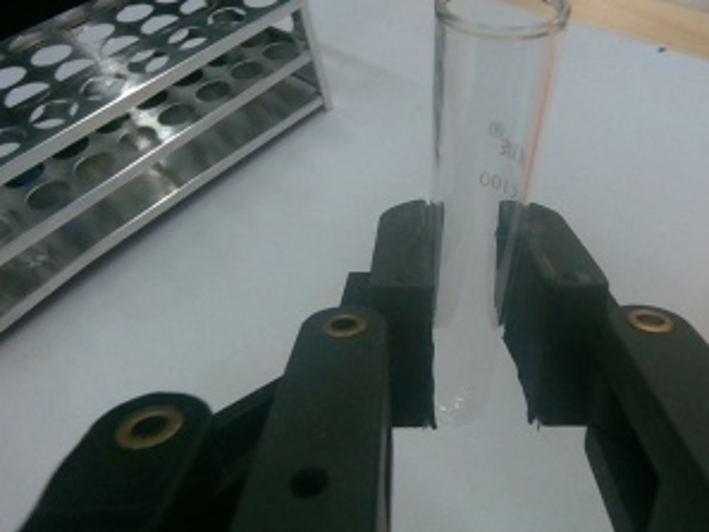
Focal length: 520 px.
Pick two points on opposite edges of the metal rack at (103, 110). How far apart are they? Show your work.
Real span ≈ 11.3 cm
Edges: (2, 43), (138, 228)
Apparent span = √((138 - 2)² + (228 - 43)²) = 230 px
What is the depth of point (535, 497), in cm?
18.0
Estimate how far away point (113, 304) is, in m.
0.246
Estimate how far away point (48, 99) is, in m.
0.226
